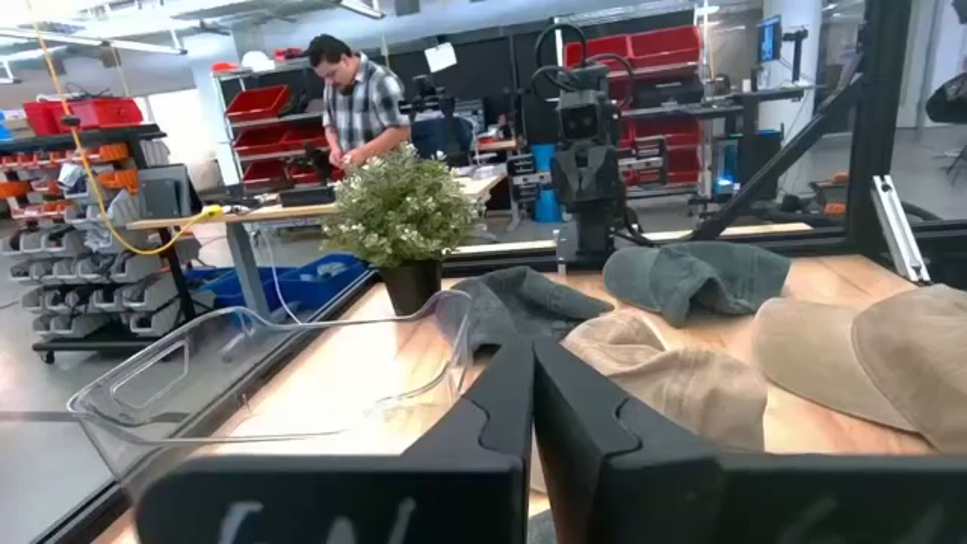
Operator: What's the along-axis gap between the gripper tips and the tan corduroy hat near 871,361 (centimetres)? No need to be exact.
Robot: Roughly 23 centimetres.
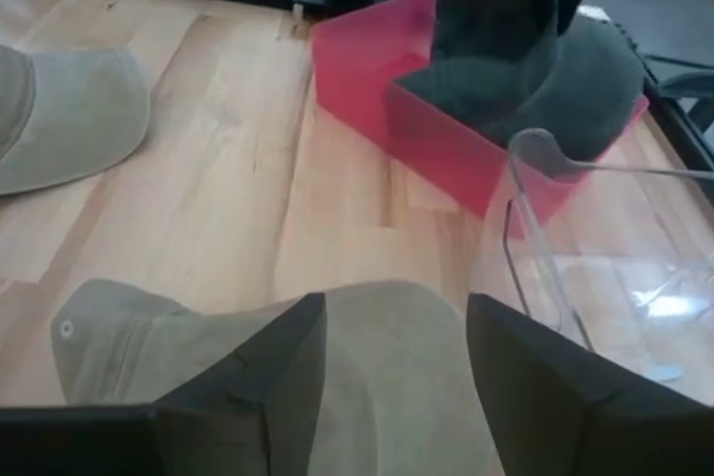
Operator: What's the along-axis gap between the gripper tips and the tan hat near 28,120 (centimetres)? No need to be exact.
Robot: Roughly 21 centimetres.
